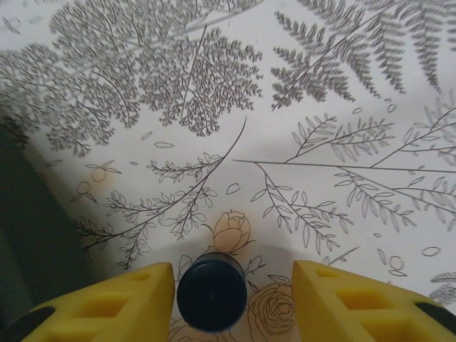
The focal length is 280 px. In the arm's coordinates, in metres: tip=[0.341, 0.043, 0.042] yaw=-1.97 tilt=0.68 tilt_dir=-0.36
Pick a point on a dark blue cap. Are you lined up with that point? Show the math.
Dark blue cap: at (211, 293)
Where the gripper would land if lowered straight down: (233, 275)
Gap right in the image ~ -0.008 m
Gap up in the image ~ -0.007 m
Image right, in the arm's axes = (cos(yaw), sin(yaw)) = (cos(-1.97), sin(-1.97)) = (-0.389, -0.921)
Image up, in the arm's axes = (-sin(yaw), cos(yaw)) = (0.921, -0.389)
Move = gap right * image right + gap up * image up = -0.008 * (-0.389, -0.921) + (-0.007) * (0.921, -0.389) = (-0.003, 0.010) m
Goal = tip + move = (0.341, 0.043) + (-0.003, 0.010) = (0.338, 0.053) m
Distance to move = sqrt((-0.003)**2 + 0.010**2) = 0.010 m
Lined up (within 0.02 m)? 0.010 < 0.02, so yes
